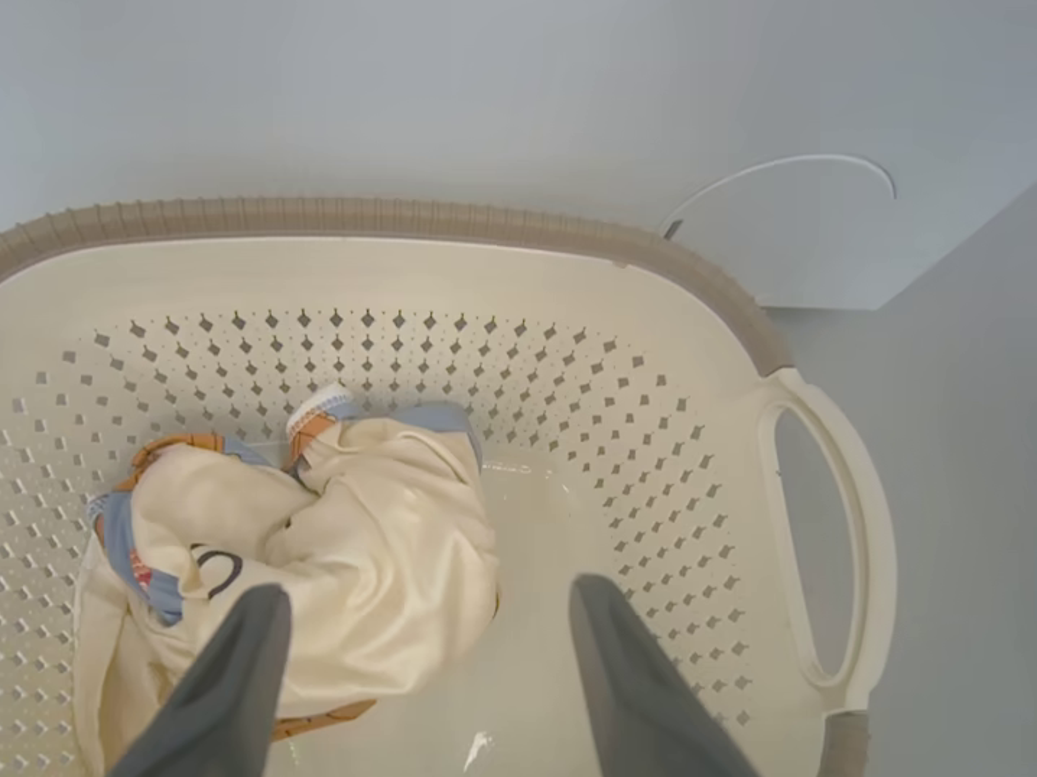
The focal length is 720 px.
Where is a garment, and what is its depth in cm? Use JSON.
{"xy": [357, 526], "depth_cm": 23.0}
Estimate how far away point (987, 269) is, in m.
0.423
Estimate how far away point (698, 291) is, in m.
0.238
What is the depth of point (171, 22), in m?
0.198
